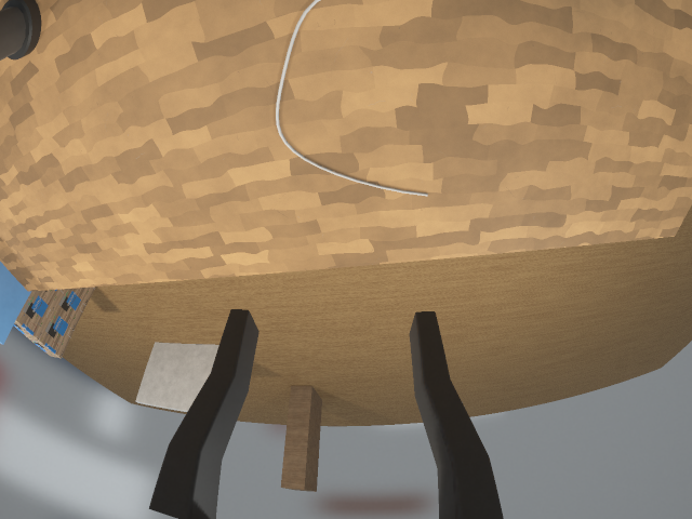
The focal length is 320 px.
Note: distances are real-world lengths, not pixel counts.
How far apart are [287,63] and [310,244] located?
0.257 metres

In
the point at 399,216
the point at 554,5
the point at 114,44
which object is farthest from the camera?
the point at 399,216

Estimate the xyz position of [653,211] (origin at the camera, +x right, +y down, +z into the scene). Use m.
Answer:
(0.538, -0.084, 0.370)

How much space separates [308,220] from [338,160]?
0.101m

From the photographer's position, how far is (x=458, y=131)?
324 mm

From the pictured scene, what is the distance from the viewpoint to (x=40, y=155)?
0.325 meters

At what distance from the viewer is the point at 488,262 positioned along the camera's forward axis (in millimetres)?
1477

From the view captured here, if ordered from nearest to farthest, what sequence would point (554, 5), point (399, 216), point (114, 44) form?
point (554, 5) < point (114, 44) < point (399, 216)

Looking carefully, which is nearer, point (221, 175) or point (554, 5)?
point (554, 5)

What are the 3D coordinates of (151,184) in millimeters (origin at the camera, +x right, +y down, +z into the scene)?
(-271, -105, 382)

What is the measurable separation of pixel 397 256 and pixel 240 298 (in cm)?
147.0

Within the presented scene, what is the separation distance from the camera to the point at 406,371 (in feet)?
7.959

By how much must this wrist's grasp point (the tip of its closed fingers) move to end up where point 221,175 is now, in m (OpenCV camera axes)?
(-0.152, -0.134, 0.242)

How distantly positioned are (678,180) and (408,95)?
498 millimetres

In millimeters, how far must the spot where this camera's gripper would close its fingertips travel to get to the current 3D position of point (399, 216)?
307

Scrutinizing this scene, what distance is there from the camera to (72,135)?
311 mm

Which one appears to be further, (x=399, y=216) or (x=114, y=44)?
(x=399, y=216)

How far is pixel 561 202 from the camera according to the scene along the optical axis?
0.383m

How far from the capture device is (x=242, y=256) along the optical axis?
19.06 inches

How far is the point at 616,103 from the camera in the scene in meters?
0.262

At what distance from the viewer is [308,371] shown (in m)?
2.466

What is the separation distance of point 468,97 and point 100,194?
1.733ft

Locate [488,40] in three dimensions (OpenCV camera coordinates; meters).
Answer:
(0.142, -0.218, 0.244)

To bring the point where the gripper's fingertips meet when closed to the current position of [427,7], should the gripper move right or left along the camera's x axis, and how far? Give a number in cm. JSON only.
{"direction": "right", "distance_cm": 8.2}

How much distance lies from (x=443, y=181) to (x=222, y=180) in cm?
27.9
